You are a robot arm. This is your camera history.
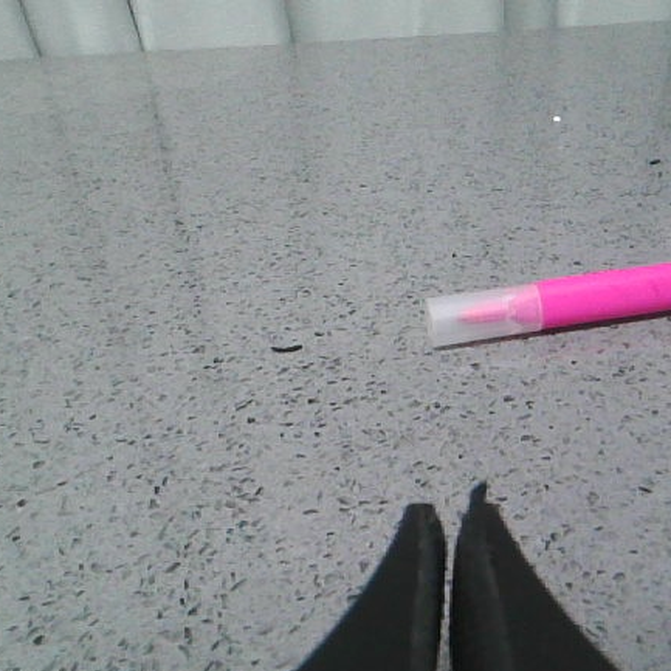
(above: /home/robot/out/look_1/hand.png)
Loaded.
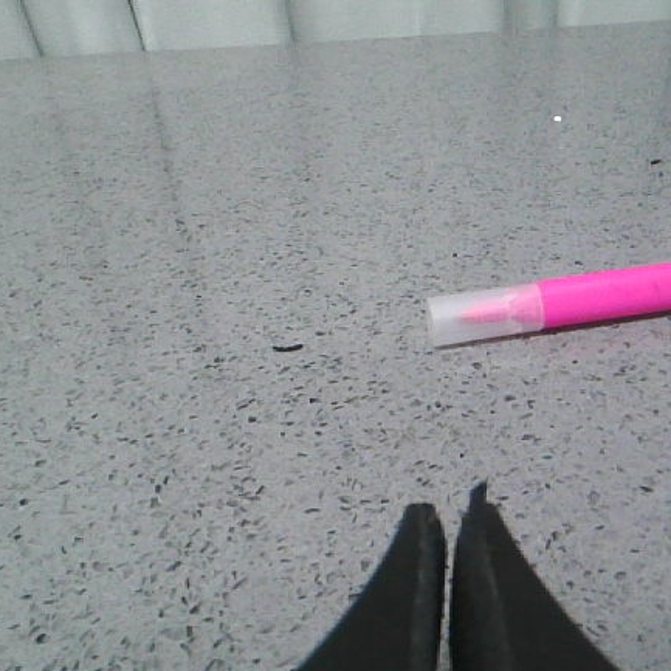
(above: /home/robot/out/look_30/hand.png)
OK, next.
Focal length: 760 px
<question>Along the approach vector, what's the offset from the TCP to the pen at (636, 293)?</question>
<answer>5.0 inches</answer>
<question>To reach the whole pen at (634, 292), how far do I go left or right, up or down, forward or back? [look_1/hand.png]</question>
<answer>2.3 inches right / 0.1 inches up / 5.0 inches forward</answer>
